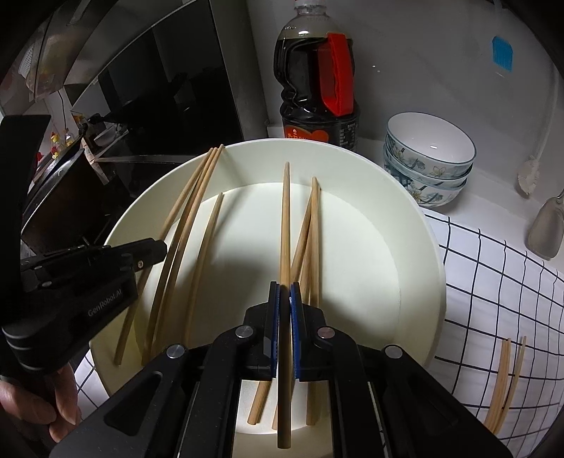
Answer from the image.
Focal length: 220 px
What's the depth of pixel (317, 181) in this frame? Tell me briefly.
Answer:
The camera sees pixel (317, 181) at a depth of 237 mm.
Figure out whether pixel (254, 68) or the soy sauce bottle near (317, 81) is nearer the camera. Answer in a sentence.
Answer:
Of the soy sauce bottle near (317, 81) and pixel (254, 68), nearest the camera position is the soy sauce bottle near (317, 81).
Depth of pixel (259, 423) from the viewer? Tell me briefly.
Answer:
Pixel (259, 423) lies at roughly 114 mm from the camera.
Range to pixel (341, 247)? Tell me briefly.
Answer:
From the lens, pixel (341, 247) is about 198 mm away.
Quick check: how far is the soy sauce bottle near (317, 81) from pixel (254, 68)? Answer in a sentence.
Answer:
The distance of the soy sauce bottle near (317, 81) from pixel (254, 68) is about 149 mm.
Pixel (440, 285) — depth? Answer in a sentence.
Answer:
Relative to the camera, pixel (440, 285) sits at a depth of 104 mm.
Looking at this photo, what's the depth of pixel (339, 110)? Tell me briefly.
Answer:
The depth of pixel (339, 110) is 198 mm.
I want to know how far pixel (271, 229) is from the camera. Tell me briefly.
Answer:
The camera is separated from pixel (271, 229) by 221 mm.
